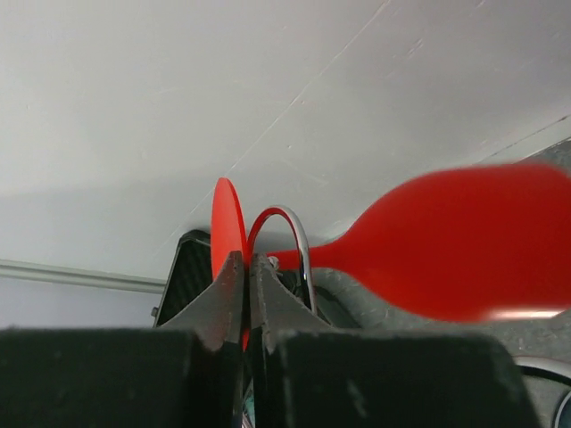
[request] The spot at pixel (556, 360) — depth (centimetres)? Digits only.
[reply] 35
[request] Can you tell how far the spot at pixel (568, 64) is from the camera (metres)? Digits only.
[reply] 0.35
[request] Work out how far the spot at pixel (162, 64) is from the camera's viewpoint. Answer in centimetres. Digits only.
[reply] 33
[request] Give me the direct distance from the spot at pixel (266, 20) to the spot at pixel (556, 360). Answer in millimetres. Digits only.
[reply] 375
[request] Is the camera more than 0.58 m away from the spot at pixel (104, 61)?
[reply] no
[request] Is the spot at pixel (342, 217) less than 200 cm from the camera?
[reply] yes
